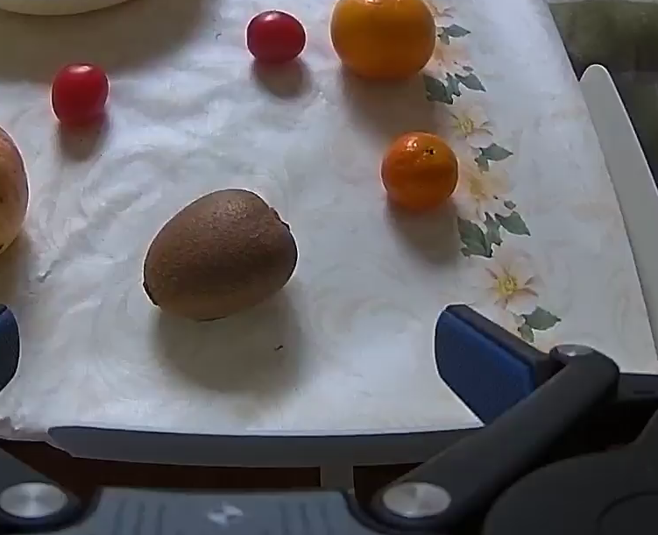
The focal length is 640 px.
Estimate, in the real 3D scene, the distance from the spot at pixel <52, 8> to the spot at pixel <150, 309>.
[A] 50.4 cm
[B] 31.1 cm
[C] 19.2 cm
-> [C] 19.2 cm
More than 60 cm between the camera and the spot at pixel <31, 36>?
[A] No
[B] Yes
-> [A] No
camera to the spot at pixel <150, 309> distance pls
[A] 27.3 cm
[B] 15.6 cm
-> [A] 27.3 cm
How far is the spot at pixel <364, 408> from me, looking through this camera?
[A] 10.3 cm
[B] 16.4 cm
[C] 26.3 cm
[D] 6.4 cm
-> [C] 26.3 cm
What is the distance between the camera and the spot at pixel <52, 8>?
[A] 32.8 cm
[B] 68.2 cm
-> [A] 32.8 cm
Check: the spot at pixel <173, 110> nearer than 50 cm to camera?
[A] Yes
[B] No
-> [A] Yes
